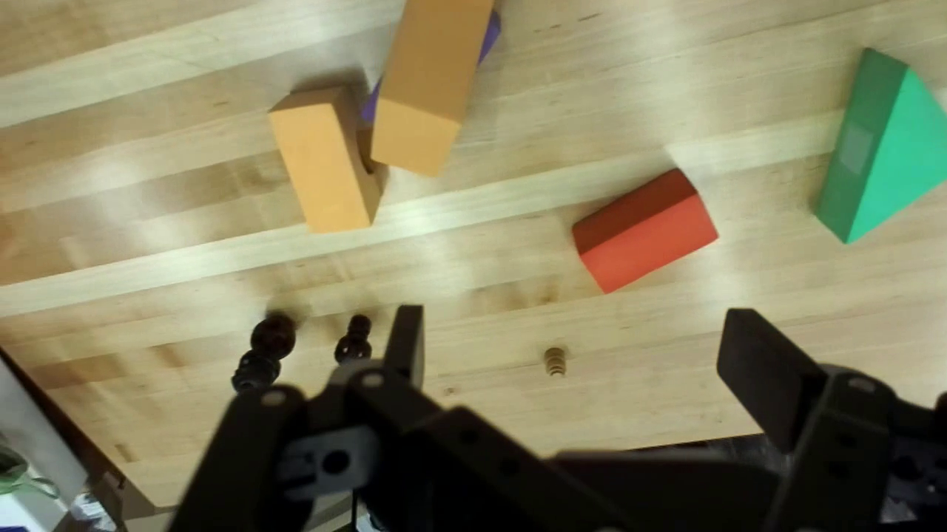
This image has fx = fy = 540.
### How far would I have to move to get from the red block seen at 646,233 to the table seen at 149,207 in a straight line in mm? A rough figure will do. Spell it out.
three hundred twenty-three millimetres

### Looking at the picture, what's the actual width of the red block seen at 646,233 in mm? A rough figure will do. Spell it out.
fifty-one millimetres

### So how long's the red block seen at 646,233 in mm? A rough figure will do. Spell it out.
seventy-five millimetres

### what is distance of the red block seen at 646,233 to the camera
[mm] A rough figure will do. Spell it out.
three hundred seventeen millimetres

